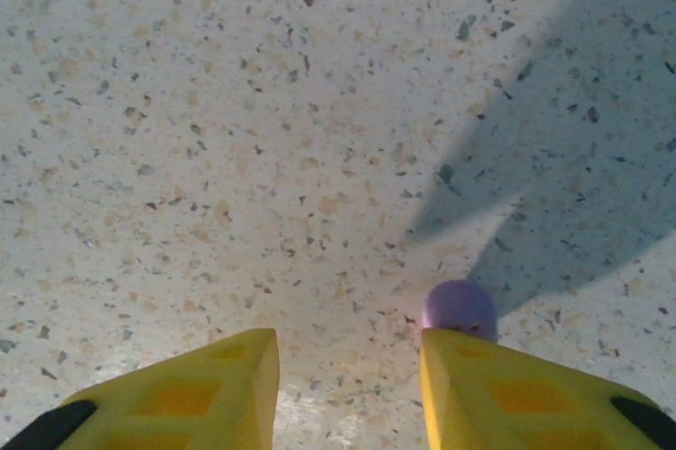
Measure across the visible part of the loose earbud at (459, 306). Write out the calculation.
Physical size ≈ 1.5 cm
Opposite edges: (425, 300), (495, 313)
Size in pixels = √((495 − 425)² + (313 − 300)²) = 71 px
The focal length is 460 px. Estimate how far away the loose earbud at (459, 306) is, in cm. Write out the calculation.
Depth = focal length × physical size ÷ size in pixels = 460 × 1.5 ÷ 71 = 9.7 cm
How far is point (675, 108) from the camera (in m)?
0.102
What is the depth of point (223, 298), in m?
0.107
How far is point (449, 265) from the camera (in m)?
0.105
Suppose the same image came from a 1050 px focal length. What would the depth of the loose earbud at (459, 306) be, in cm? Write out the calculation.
Depth = focal length × physical size ÷ size in pixels = 1050 × 1.5 ÷ 71 = 22.2 cm
